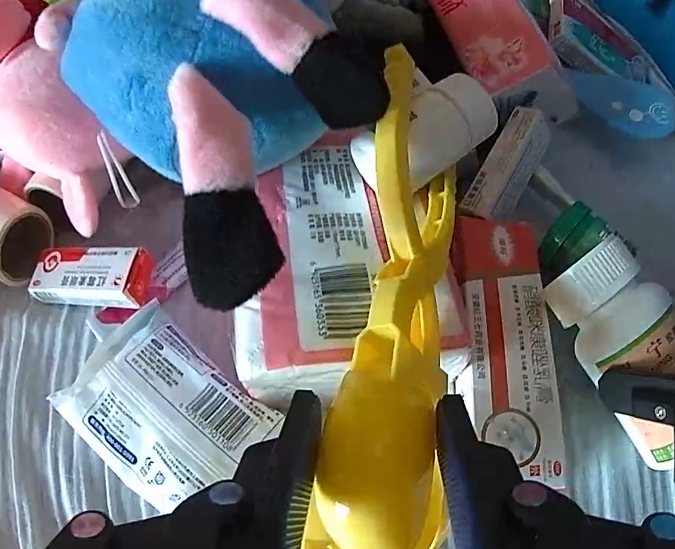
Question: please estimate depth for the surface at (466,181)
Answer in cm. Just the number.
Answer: 24

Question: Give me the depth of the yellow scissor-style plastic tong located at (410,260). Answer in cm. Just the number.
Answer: 15

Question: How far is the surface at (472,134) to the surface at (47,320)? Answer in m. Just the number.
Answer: 0.23

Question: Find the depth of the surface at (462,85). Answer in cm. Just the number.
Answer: 18

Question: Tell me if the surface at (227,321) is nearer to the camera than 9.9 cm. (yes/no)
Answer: no

